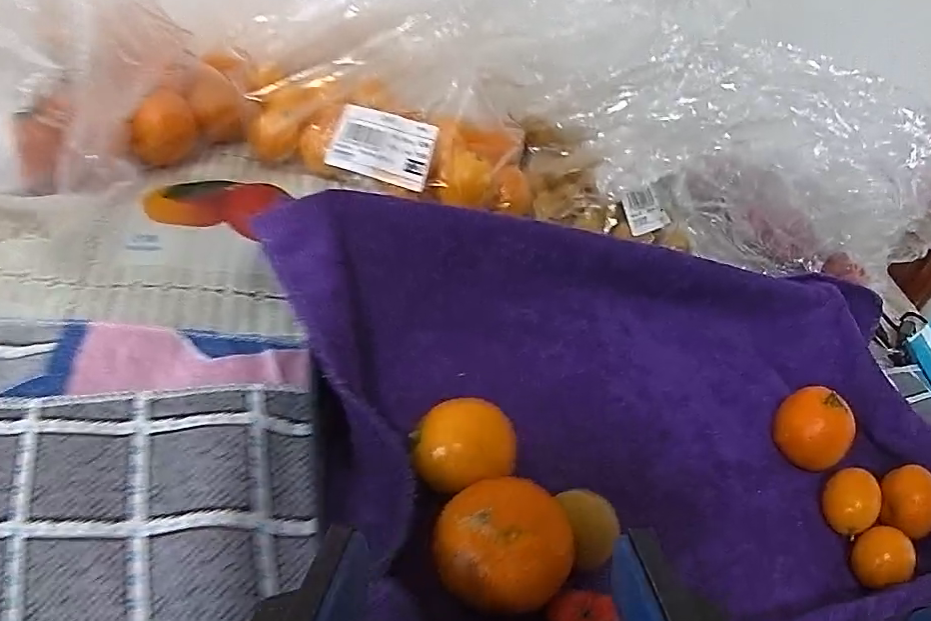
How far does the large orange fruit at (x=502, y=541) sit from the grey checked cloth at (x=87, y=546), in millimeters? Number only.

126

I'm curious how wide the large orange fruit at (x=502, y=541) is. Answer in millimeters. Number only.

41

Which one is more in the foreground, the purple terry towel or the grey checked cloth?

grey checked cloth

